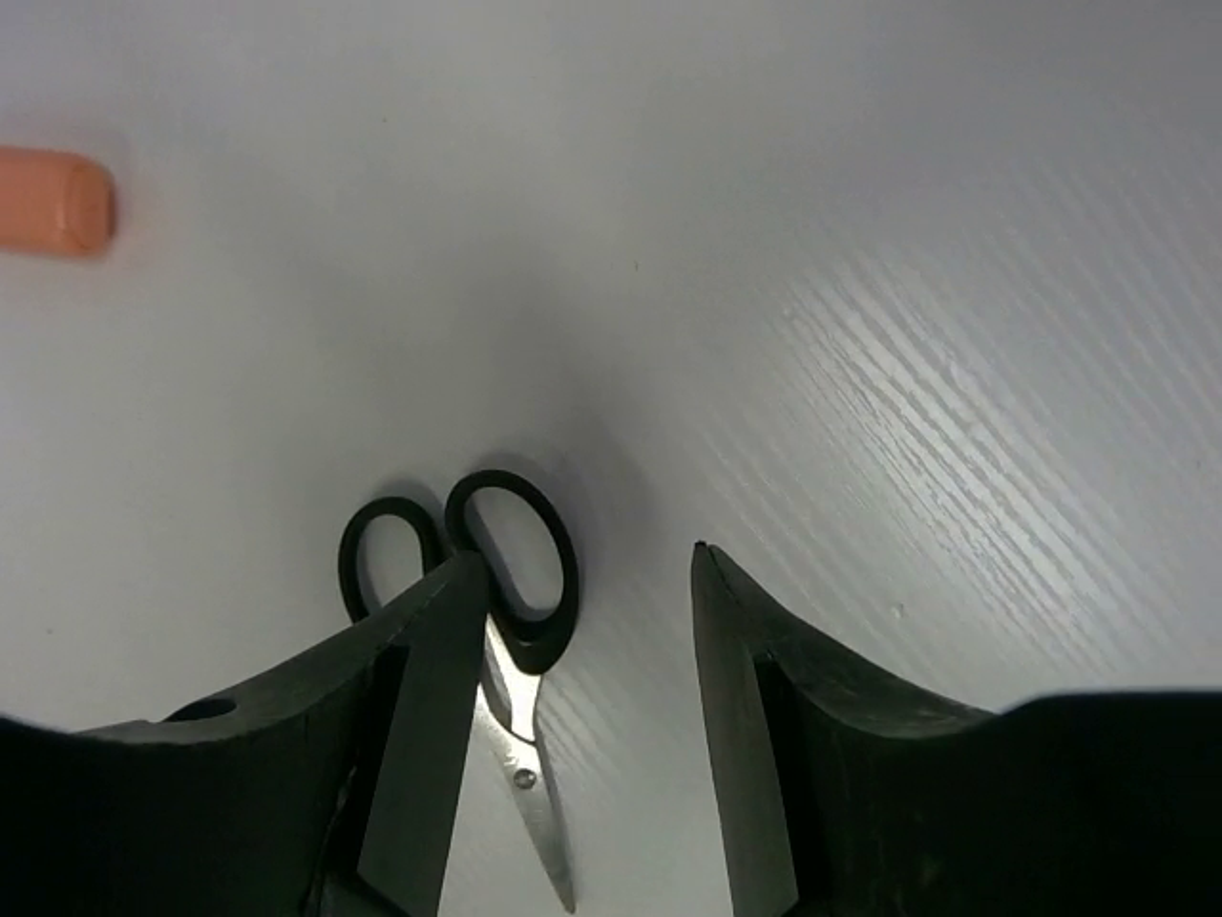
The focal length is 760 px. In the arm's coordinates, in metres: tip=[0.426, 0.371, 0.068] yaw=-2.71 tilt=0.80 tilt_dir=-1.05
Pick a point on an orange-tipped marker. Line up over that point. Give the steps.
Orange-tipped marker: pixel (58, 195)
Going straight down, the gripper lands at: (606, 533)
Offset right in the image ≈ -0.122 m
Offset up in the image ≈ 0.079 m
Image right, in the arm's axes = (cos(yaw), sin(yaw)) = (cos(-2.71), sin(-2.71)) = (-0.908, -0.418)
Image up, in the arm's axes = (-sin(yaw), cos(yaw)) = (0.418, -0.908)
Move = offset right · image right + offset up · image up = -0.122 · (-0.908, -0.418) + 0.079 · (0.418, -0.908) = (0.144, -0.021) m
Target = tip + move = (0.426, 0.371) + (0.144, -0.021) = (0.570, 0.350) m
Distance to move = √(0.144² + (-0.021)²) = 0.146 m
Already lined up (within 0.02 m)? 0.146 ≥ 0.02, so no
